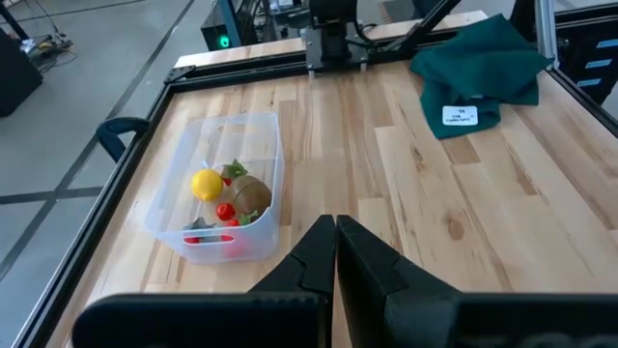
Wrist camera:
Would a leftward sideways sweep of the gripper, in the camera's view, be the direction that could clip the brown fruit at [252, 193]? -> yes
If I rotate the picture 90 degrees clockwise, is the gripper below or above the brown fruit at [252, 193]? -> below
